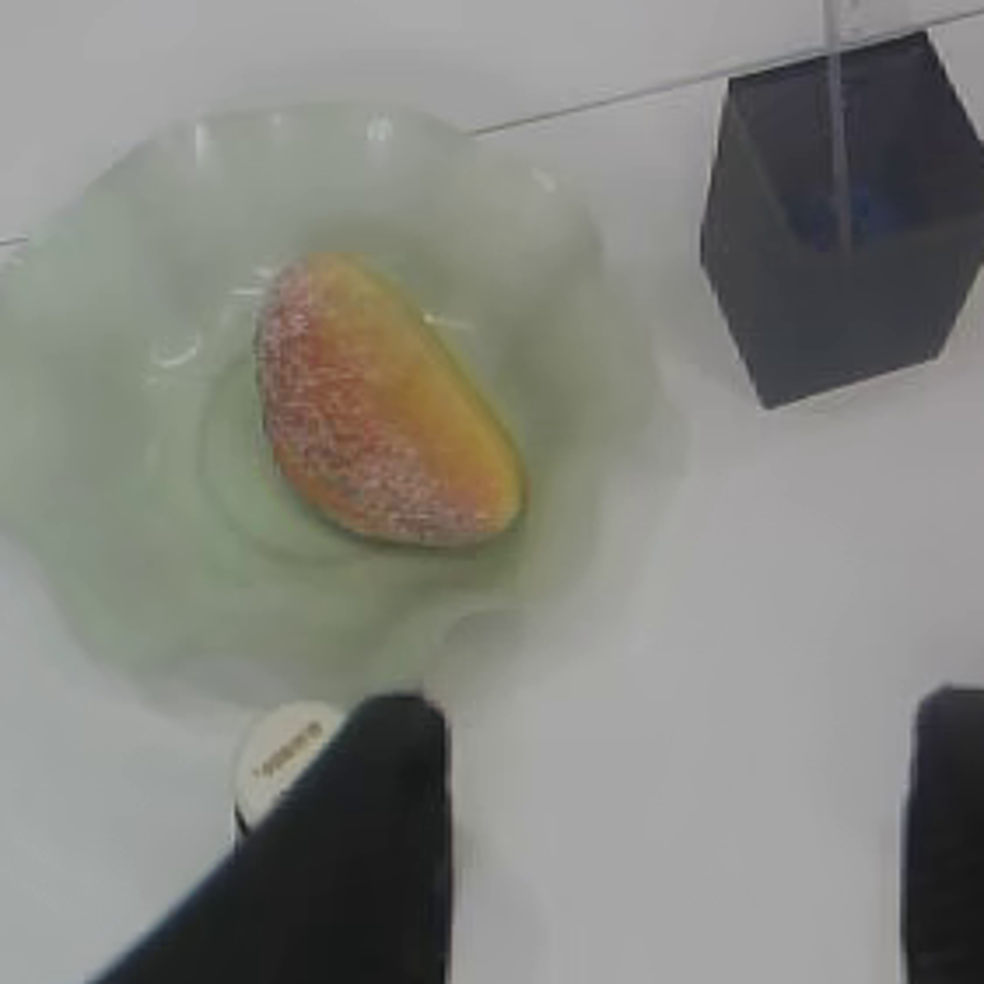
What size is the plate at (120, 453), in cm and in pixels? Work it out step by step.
Actual size ≈ 21.5 cm
Edges: (55, 587), (571, 197)
Apparent size = sqrt((571 - 55)^2 + (587 - 197)^2) = 647 px
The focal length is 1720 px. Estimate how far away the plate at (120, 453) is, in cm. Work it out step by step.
Depth = focal length * actual size / apparent size = 1720 * 21.5 / 647 = 57.2 cm
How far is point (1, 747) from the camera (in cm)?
55.6
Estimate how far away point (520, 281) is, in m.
0.61
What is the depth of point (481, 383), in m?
0.62
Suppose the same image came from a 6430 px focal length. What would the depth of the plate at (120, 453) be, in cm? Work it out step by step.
Depth = focal length * actual size / apparent size = 6430 * 21.5 / 647 = 213.7 cm
